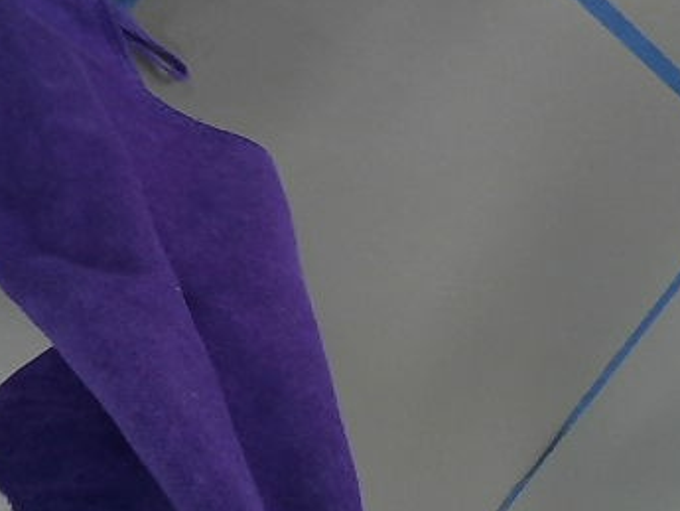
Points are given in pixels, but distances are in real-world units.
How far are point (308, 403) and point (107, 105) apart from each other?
137 millimetres

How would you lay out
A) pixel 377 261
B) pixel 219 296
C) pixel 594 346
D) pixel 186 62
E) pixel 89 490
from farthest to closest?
pixel 594 346, pixel 377 261, pixel 186 62, pixel 219 296, pixel 89 490

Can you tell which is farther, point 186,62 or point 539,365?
point 539,365

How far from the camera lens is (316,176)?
429mm

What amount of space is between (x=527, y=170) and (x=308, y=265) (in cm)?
12.9

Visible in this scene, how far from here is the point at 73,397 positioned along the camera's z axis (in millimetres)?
237

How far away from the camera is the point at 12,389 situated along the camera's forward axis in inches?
9.46

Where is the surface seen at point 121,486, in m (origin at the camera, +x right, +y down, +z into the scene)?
(-0.054, 0.057, 0.221)

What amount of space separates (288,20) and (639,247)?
0.280m

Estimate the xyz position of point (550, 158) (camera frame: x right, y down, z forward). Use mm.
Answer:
(111, -51, 493)

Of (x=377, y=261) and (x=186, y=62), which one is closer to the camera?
(x=186, y=62)

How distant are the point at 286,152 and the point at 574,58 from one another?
0.158 metres

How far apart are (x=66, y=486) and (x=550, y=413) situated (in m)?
0.429

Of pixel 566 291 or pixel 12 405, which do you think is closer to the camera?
pixel 12 405

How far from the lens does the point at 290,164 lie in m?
0.420

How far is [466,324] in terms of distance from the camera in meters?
0.522

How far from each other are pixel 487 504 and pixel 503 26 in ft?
1.066

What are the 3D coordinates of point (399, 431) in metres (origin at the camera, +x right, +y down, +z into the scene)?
(0.035, 0.104, 0.540)

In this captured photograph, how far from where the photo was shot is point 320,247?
449 mm

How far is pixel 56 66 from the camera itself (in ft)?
1.009

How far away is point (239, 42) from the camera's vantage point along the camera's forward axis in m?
0.382

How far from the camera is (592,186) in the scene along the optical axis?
0.517 metres

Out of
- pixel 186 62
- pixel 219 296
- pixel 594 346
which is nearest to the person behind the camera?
pixel 219 296
